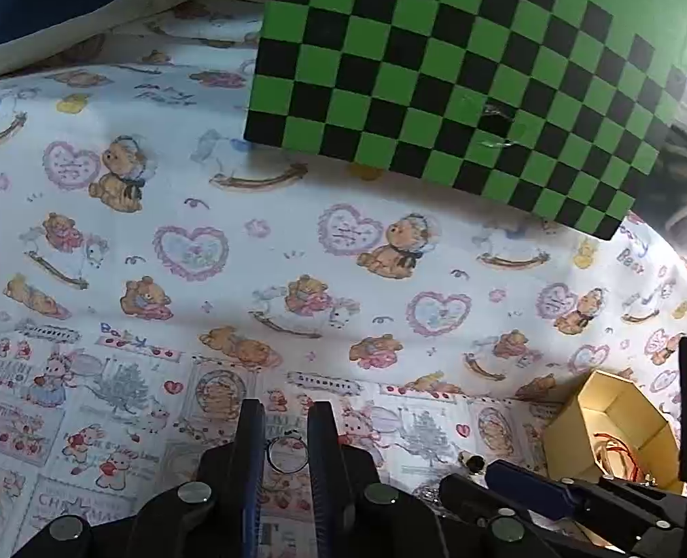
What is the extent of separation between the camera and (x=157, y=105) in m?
0.152

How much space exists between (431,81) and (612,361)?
0.249m

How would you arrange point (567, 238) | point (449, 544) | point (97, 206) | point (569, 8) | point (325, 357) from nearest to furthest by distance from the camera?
point (449, 544) < point (569, 8) < point (97, 206) < point (567, 238) < point (325, 357)

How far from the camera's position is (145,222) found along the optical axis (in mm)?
175

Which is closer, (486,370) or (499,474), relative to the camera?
(499,474)

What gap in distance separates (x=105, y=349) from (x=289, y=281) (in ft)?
0.389

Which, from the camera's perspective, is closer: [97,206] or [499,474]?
[97,206]

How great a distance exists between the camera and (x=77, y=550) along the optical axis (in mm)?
51

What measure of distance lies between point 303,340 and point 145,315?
88 millimetres

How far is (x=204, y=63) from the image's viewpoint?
221mm

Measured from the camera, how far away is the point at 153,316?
0.209 metres

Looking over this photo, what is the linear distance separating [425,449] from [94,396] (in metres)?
0.185

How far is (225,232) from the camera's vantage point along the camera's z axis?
18.3cm

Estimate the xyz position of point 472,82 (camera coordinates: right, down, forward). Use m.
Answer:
(0.046, -0.067, 0.128)

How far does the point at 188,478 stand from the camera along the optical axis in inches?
6.55

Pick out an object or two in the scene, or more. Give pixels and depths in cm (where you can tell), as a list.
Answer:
- box (616, 423): 27.7 cm
- small silver ring (285, 453)

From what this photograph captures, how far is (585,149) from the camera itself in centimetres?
14.4

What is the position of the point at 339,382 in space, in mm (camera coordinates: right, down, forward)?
(-2, 61, 242)
